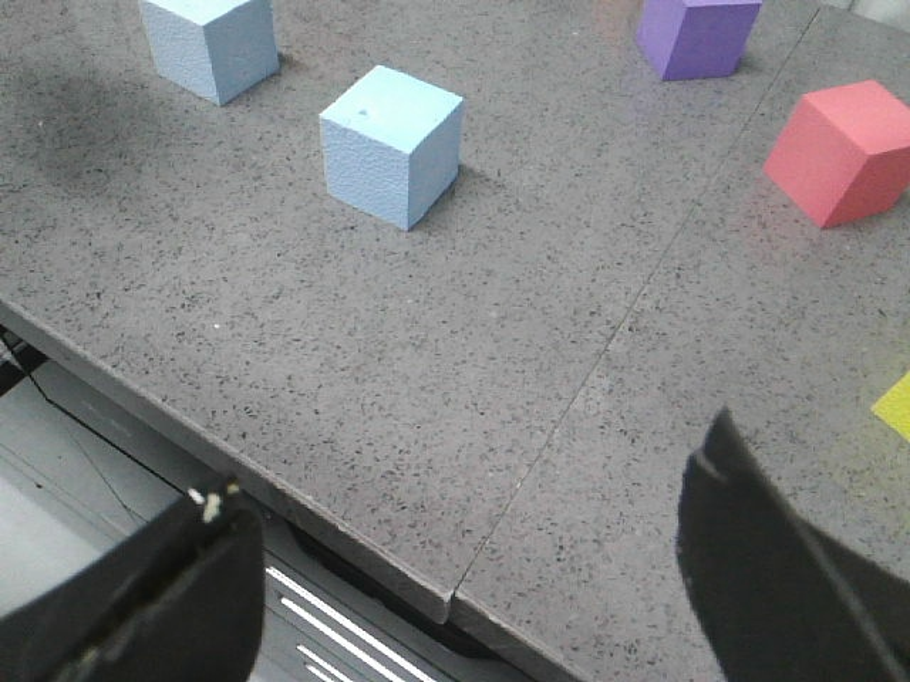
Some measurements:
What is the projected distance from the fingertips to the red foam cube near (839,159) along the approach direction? 34 centimetres.
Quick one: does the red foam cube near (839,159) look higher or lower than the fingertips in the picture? Higher.
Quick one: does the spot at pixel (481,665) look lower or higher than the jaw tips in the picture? Lower.
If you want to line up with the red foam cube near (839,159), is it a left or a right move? Right.
